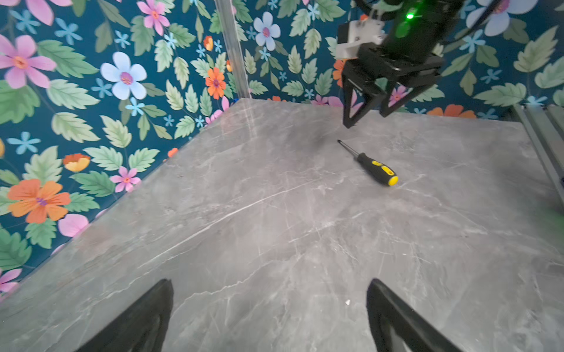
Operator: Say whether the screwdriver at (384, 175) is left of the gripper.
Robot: No
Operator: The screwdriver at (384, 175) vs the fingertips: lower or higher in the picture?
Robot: Higher
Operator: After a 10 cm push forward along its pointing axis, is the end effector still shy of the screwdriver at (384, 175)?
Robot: Yes
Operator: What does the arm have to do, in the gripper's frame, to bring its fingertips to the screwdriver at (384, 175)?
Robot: Right: 19.8 cm, down: 5.9 cm and forward: 23.7 cm
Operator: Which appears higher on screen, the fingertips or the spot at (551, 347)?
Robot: The fingertips
